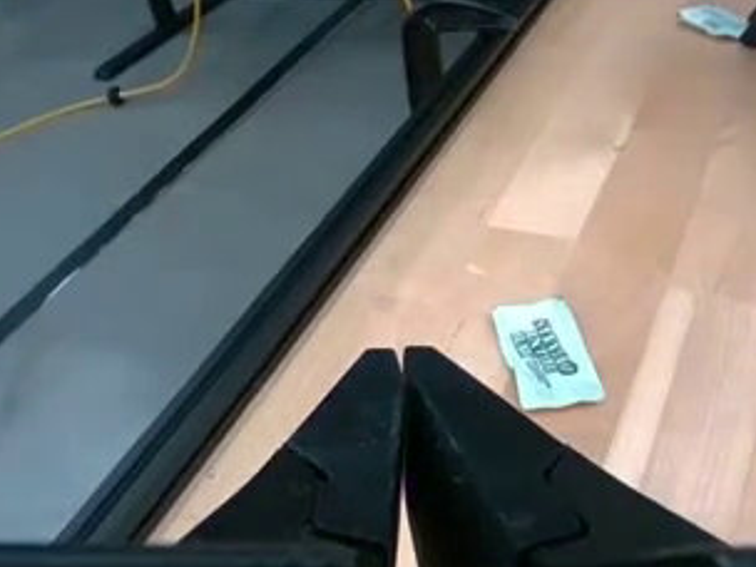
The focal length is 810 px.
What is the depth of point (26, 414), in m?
1.647
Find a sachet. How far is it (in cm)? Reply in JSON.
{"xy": [543, 349], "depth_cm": 34.3}
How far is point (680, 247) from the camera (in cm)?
37.8
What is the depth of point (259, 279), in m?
1.846
